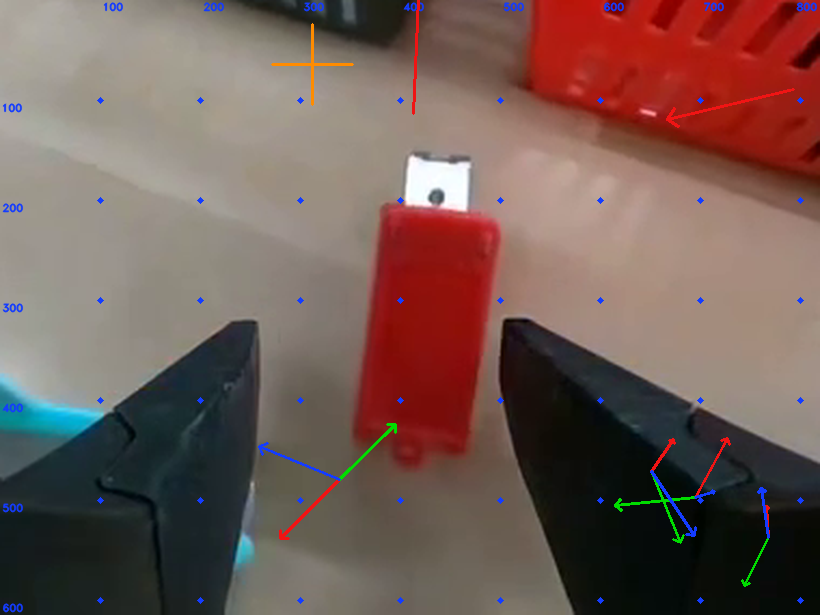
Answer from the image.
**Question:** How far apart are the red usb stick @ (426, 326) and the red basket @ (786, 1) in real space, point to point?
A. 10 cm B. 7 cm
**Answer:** B. 7 cm

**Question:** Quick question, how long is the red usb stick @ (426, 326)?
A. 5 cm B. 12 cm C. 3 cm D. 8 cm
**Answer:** A. 5 cm

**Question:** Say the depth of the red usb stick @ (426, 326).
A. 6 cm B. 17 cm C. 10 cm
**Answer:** C. 10 cm

